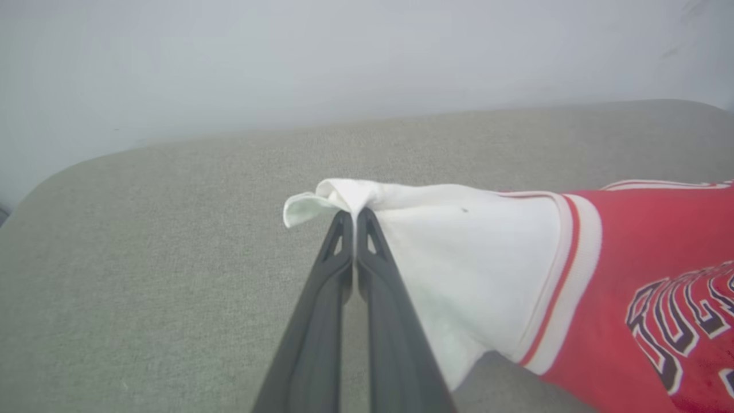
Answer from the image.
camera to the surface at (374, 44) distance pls 45 cm
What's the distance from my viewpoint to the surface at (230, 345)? 19 cm
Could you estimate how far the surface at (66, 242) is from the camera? 25 cm
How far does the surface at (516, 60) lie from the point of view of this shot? 52 cm
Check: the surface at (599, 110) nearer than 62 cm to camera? yep
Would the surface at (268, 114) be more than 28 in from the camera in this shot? nope
